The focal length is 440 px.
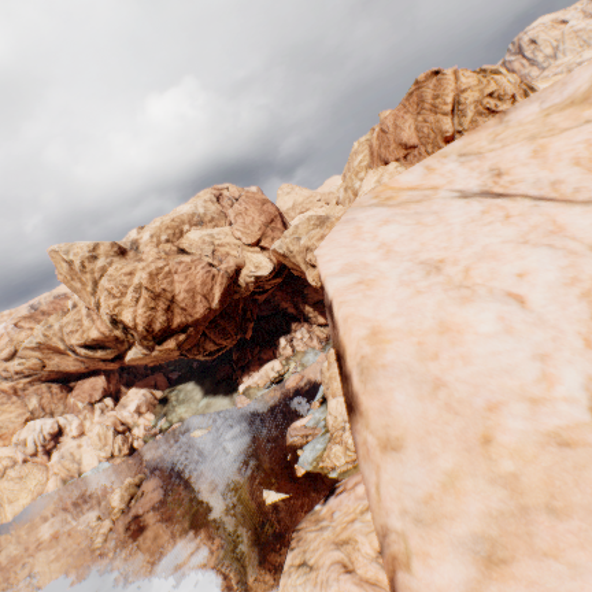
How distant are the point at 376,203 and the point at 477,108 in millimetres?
62188

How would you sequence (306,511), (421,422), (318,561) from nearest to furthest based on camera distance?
(421,422), (318,561), (306,511)

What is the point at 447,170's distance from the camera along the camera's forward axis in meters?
8.26

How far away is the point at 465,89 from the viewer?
200 feet

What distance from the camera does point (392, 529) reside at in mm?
4539

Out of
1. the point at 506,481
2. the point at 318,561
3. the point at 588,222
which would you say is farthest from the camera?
the point at 318,561

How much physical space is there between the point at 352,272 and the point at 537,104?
18.3ft

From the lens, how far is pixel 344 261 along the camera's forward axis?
6.76 meters

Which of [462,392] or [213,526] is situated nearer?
[462,392]

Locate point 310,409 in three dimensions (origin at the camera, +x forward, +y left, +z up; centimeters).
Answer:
(7365, -186, -1789)

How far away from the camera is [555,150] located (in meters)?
7.84

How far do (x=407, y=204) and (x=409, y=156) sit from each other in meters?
64.4

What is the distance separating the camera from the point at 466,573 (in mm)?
4123

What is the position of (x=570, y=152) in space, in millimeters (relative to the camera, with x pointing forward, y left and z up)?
(7693, -4480, 2411)

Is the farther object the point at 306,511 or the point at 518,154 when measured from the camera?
the point at 306,511

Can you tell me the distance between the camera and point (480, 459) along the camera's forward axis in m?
4.45

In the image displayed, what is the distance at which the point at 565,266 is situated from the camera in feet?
19.0

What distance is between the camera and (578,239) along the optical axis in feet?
19.8

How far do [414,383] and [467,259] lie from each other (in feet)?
6.92

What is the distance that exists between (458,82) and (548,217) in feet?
211

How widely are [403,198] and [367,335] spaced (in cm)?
347

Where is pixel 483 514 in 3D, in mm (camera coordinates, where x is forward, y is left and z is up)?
(4265, -1594, -1880)
